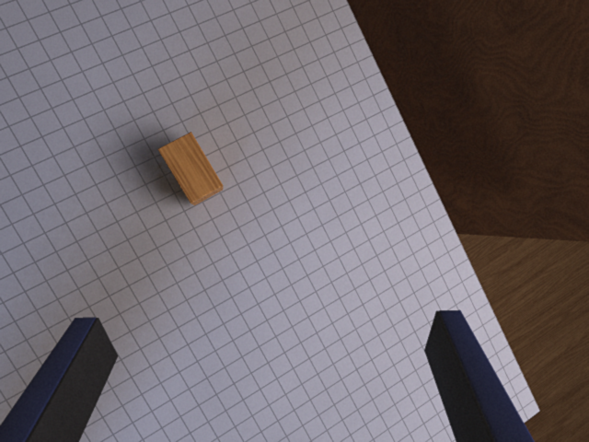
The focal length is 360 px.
The range from the camera to point column 195, row 432 is 0.27 metres.
The vector from the block @ column 190, row 168 to point column 195, row 432 has a length of 0.20 metres.
Between point column 299, row 310 and point column 481, row 278, the one lying at greater depth is point column 481, row 278.
The vector from point column 170, row 225 to point column 481, row 278 has a length of 1.23 metres.
Measured in 3D, the distance from point column 44, row 277 to point column 299, row 310 is 0.19 metres.
